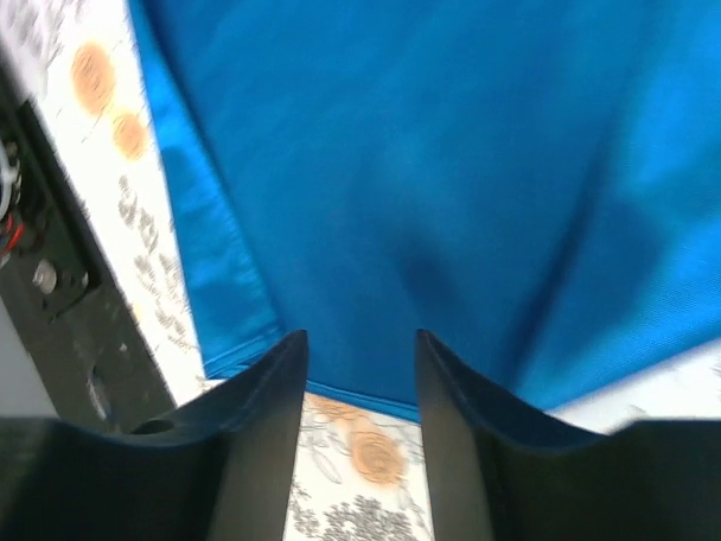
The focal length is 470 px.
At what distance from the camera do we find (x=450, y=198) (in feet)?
0.60

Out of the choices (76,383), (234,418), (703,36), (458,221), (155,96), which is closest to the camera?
(234,418)

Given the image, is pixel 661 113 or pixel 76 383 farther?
pixel 76 383

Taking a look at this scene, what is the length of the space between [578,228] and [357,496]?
16.4 centimetres

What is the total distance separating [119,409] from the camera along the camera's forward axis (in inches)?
12.14

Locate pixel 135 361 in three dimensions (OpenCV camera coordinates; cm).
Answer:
(-14.2, 5.7, 29.3)

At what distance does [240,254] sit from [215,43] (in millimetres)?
101

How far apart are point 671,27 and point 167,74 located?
21.6 centimetres

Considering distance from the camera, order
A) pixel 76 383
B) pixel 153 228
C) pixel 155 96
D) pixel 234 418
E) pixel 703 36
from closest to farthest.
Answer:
pixel 234 418
pixel 703 36
pixel 155 96
pixel 153 228
pixel 76 383

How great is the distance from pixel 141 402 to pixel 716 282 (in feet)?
1.01

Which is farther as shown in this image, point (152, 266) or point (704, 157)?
point (152, 266)

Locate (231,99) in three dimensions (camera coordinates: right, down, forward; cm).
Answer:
(-6.1, -8.2, 22.3)

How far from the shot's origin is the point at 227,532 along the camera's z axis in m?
0.07

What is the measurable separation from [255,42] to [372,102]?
0.07m

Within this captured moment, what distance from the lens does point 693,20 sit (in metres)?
0.14

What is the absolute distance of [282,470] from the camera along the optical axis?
10.1 cm

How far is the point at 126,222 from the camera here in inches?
10.68

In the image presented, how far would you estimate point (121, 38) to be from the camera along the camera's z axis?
24.9 cm

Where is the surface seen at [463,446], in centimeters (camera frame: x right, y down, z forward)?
(1.6, 2.7, 7.1)

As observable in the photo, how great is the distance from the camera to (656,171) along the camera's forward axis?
0.15 metres

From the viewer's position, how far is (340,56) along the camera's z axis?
195 millimetres

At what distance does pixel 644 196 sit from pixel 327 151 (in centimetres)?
12.3

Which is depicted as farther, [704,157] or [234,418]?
[704,157]
